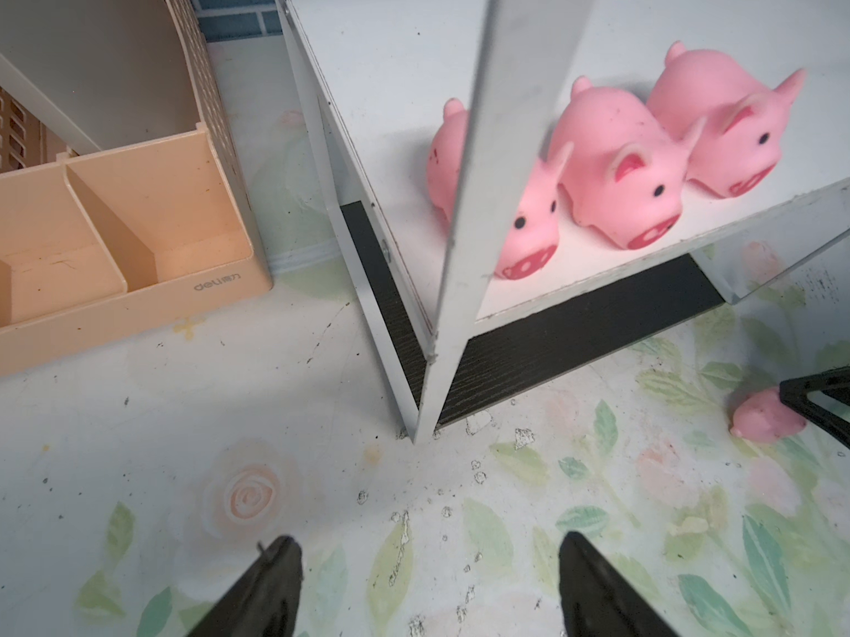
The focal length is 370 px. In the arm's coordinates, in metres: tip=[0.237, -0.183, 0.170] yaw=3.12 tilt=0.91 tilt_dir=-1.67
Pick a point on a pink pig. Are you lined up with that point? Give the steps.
Pink pig: pixel (704, 85)
Spot straight below the gripper: (405, 524)
Error right in the image ≈ 0.084 m
Error up in the image ≈ 0.120 m
Image right, in the arm's axes = (cos(yaw), sin(yaw)) = (cos(3.12), sin(3.12)) = (-1.000, 0.022)
Image up, in the arm's axes = (-sin(yaw), cos(yaw)) = (-0.022, -1.000)
Move = error right × image right + error up × image up = 0.084 × (-1.000, 0.022) + 0.120 × (-0.022, -1.000) = (-0.087, -0.118) m
New position = tip + move = (0.237, -0.183) + (-0.087, -0.118) = (0.150, -0.301) m
Distance to move = √((-0.087)² + (-0.118)²) = 0.147 m
Lined up (within 0.02 m)? 0.147 ≥ 0.02, so no
